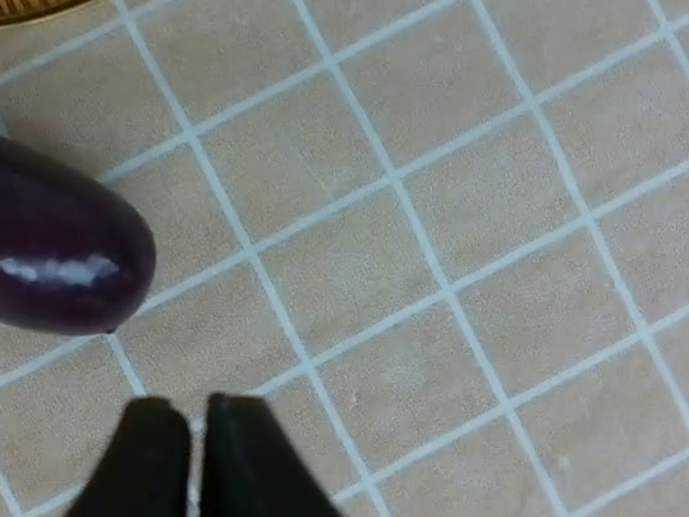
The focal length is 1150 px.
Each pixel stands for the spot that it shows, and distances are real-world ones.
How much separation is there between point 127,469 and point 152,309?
240mm

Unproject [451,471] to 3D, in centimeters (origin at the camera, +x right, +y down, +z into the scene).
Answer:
(3.1, 6.4, 36.1)

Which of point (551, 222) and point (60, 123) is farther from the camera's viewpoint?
point (551, 222)

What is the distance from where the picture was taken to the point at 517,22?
1.177ft

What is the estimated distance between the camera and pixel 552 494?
369mm

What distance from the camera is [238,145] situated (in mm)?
338

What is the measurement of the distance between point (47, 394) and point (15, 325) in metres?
0.036

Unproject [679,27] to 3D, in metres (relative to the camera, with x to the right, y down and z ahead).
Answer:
(0.101, -0.071, 0.371)

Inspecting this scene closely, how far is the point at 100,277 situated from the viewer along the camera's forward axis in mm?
294

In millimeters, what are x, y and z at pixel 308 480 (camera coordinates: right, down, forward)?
(-3, 19, 98)

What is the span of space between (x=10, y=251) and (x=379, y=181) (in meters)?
0.116

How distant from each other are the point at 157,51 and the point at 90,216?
6.3cm

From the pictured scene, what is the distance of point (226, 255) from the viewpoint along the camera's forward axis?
13.35 inches

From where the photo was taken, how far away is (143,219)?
0.311 meters

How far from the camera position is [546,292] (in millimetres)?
365

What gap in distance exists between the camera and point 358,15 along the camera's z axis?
1.135ft

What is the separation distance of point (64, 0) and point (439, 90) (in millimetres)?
119

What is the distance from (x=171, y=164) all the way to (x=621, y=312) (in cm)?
14.5

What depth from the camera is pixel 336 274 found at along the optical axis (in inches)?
13.70

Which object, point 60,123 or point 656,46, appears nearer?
point 60,123
